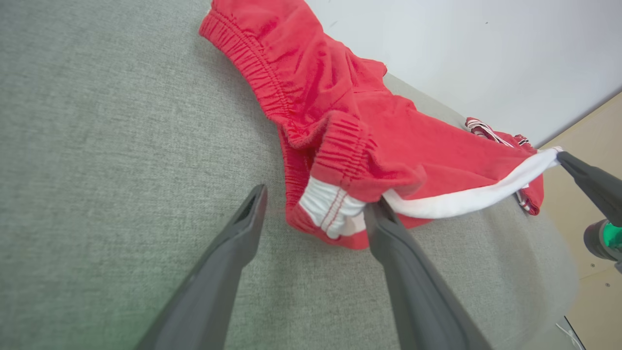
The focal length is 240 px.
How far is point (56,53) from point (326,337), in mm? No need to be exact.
193
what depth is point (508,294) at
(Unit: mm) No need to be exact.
216
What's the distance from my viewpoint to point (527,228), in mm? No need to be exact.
335
